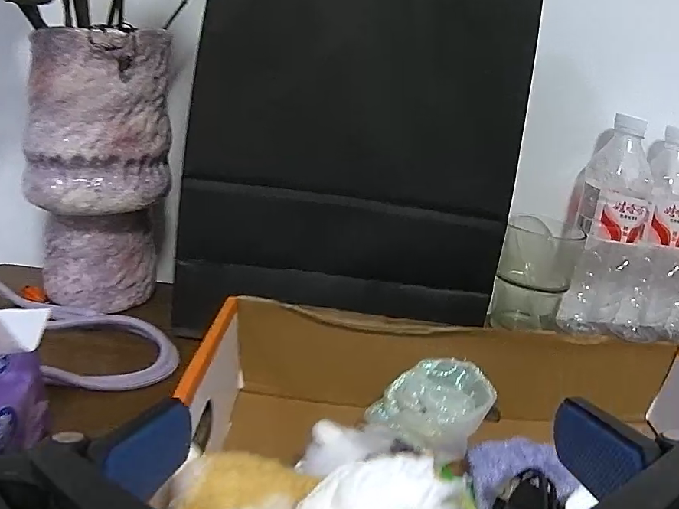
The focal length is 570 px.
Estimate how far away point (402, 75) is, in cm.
40.1
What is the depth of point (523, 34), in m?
0.39
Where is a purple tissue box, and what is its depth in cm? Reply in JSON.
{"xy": [1, 405], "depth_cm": 22.8}
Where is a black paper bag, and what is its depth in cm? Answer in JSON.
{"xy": [358, 101], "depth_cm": 40.4}
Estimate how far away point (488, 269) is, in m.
0.44
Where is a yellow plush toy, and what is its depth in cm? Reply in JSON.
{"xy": [234, 502], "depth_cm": 18.9}
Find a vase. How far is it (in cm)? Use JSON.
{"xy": [99, 132], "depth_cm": 38.3}
